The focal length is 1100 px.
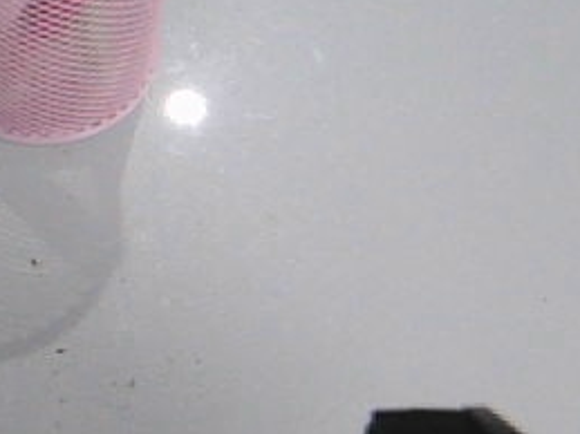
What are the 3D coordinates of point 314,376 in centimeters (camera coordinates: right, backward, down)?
(0.7, -33.9, 4.8)

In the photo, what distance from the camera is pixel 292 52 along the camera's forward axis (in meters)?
0.389

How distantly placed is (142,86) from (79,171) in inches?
1.43

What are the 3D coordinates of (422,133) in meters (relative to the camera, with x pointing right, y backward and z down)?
(0.044, -0.386, -0.029)

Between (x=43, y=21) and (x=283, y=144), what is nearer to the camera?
(x=43, y=21)

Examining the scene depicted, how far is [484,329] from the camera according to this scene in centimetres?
35.8

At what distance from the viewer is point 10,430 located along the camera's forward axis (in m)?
0.311

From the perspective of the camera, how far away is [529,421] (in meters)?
0.347

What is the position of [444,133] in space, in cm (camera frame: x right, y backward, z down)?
(5.2, -38.8, -2.9)

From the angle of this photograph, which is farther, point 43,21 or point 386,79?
point 386,79

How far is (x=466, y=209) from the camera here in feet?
1.233

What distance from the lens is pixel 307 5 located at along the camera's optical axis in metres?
0.400

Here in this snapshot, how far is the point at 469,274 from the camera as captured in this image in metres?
0.365

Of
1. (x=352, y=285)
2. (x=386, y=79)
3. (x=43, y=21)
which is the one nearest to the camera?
(x=43, y=21)

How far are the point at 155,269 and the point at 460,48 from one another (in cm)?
14.2

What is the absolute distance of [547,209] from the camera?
38.2 cm

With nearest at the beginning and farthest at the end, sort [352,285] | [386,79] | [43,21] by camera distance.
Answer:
[43,21] → [352,285] → [386,79]

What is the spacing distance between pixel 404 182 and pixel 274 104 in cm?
5.1

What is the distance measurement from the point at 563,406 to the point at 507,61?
12.5 centimetres

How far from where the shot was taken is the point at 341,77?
1.277ft

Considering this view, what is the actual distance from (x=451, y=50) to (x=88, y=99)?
0.137m

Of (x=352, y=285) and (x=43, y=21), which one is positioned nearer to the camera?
(x=43, y=21)

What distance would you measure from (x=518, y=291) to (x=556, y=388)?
3.2 centimetres
